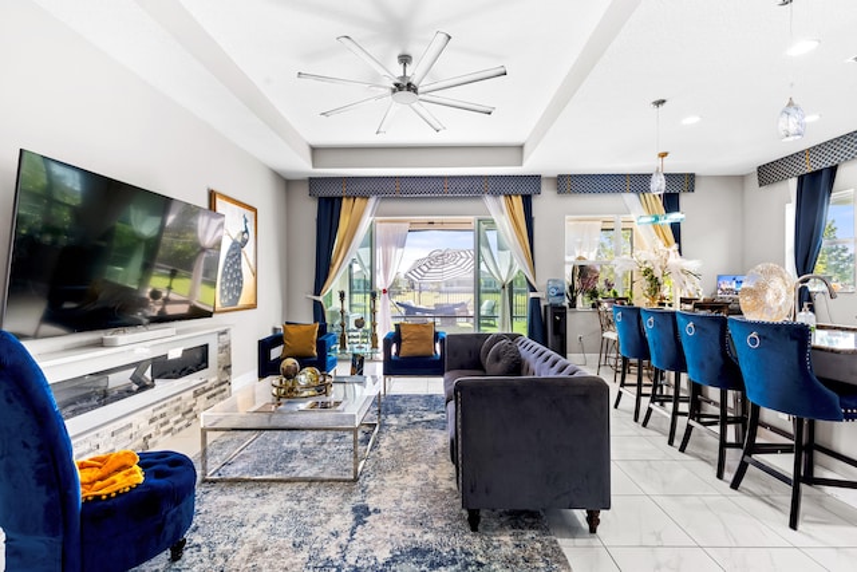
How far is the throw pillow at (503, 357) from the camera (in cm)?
295.5
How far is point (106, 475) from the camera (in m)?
1.650
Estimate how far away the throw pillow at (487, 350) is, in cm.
351.1
